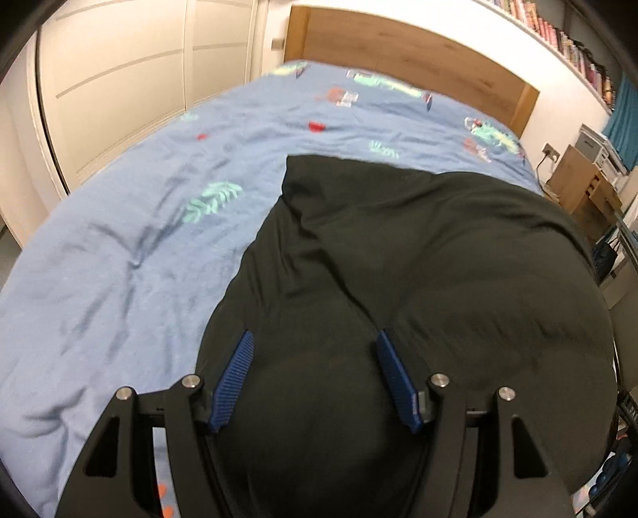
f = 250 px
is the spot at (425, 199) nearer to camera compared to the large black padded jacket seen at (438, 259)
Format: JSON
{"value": false}
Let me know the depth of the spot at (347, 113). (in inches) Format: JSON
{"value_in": 24.5}
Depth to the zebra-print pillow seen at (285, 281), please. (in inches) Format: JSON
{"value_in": null}
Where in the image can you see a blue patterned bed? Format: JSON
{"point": [119, 259]}
